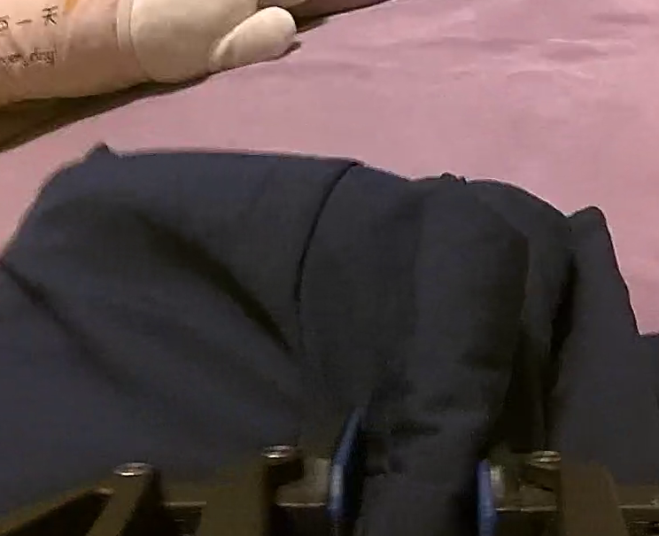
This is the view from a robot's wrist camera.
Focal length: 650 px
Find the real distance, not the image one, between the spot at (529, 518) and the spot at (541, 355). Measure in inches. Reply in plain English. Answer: Between the spot at (529, 518) and the spot at (541, 355), the distance is 2.4 inches.
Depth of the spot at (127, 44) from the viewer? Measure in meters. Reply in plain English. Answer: The distance from the camera to the spot at (127, 44) is 0.632 meters.
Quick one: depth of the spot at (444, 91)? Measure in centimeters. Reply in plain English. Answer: The spot at (444, 91) is at a depth of 46.3 centimeters.
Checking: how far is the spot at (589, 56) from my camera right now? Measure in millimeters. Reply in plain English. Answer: In camera coordinates, the spot at (589, 56) has a depth of 450 millimeters.
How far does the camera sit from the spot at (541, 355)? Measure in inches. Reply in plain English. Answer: The depth of the spot at (541, 355) is 5.7 inches.
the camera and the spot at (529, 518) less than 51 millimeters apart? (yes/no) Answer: No
